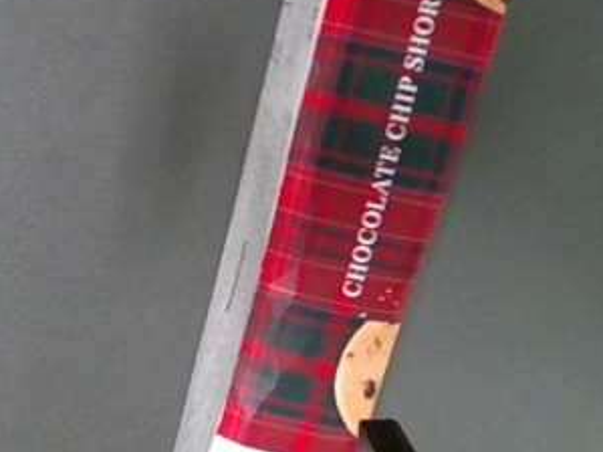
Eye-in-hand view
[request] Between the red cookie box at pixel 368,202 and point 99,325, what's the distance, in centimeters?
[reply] 13.3 cm
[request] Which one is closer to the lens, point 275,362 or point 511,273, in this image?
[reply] point 275,362
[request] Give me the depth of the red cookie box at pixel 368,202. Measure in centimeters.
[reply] 17.0 cm
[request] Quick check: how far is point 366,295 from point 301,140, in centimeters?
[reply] 3.7 cm
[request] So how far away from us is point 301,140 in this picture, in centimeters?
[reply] 16.6 cm
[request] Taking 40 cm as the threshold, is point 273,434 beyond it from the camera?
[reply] nope
